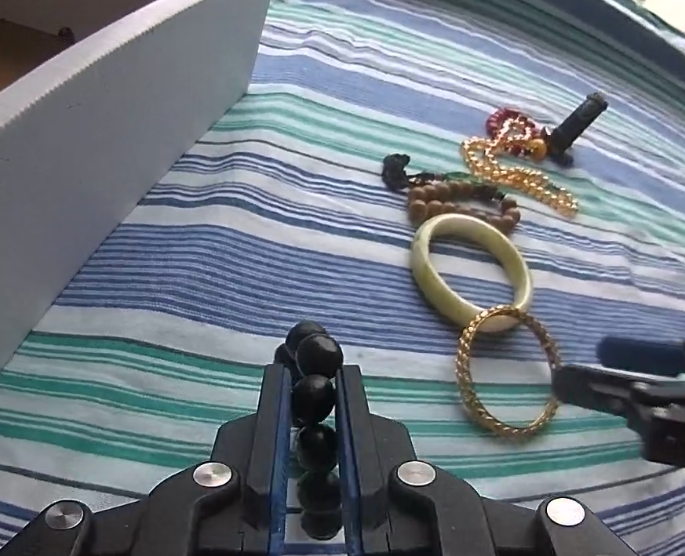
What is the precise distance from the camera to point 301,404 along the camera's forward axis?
0.12 m

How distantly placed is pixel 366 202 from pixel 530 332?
0.405ft

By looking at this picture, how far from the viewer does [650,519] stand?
0.21m

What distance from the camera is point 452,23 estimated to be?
0.56 m

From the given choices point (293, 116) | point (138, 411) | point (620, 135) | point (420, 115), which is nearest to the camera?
point (138, 411)

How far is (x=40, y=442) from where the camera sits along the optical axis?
14.8 cm

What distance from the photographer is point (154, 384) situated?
0.18 m

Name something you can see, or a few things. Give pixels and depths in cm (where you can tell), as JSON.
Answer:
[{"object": "black bead bracelet", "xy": [315, 413]}, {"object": "open white box", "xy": [15, 115], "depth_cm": 11.2}]

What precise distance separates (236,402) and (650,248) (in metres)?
0.38

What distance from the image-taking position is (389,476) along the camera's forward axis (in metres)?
0.08

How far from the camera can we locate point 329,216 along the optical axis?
270 millimetres

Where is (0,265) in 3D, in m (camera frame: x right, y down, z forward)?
(-0.115, -0.003, 0.135)

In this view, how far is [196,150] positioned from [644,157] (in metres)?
0.54

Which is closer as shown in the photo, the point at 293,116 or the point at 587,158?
the point at 293,116

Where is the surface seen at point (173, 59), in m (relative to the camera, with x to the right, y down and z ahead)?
(-0.075, -0.098, 0.193)

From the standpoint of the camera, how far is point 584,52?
674 mm

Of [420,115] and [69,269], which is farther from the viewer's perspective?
[420,115]

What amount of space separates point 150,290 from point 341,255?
0.10 metres
